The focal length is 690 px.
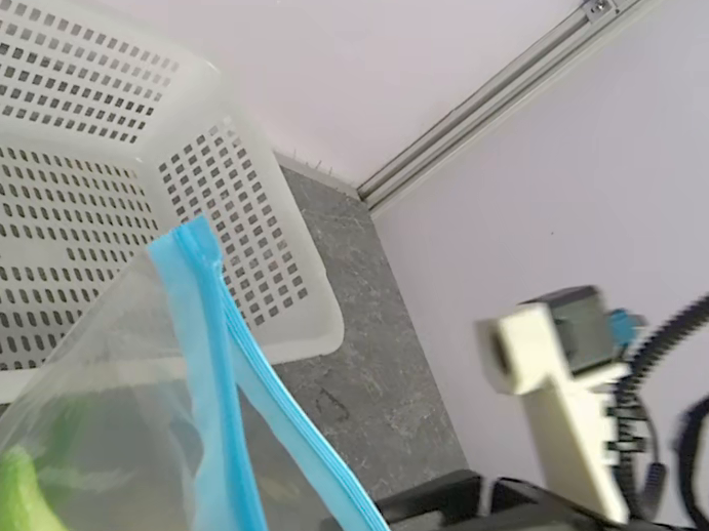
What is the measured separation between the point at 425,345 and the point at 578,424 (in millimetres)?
667

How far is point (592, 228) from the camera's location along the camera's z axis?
84.2cm

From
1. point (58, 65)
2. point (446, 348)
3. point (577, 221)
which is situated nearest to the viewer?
point (58, 65)

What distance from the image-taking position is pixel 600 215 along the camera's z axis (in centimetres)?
84.1

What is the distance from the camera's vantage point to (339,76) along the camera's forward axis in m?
0.808

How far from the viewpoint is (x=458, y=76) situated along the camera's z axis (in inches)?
35.24

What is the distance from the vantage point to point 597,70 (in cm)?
87.1

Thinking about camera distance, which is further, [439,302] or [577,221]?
[439,302]

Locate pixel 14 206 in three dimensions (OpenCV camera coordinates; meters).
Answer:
(-0.235, -0.037, 0.467)

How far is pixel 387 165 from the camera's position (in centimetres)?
99.0

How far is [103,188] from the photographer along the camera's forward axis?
21.58 inches

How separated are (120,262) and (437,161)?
548mm

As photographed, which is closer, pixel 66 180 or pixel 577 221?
pixel 66 180

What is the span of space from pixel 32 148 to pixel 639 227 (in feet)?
2.102

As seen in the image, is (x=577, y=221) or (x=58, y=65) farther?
(x=577, y=221)

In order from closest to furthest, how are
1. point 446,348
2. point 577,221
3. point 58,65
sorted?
point 58,65 < point 577,221 < point 446,348

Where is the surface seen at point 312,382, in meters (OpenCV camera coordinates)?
(-0.041, 0.106, 0.651)

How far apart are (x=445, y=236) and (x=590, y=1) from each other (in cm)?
30.9

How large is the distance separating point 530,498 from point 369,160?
0.729 m

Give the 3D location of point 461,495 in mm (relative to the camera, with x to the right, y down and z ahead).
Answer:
(47, 96, 306)

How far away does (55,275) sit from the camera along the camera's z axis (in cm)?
46.5

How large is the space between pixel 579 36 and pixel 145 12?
1.681 feet

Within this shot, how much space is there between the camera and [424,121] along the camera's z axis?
944mm
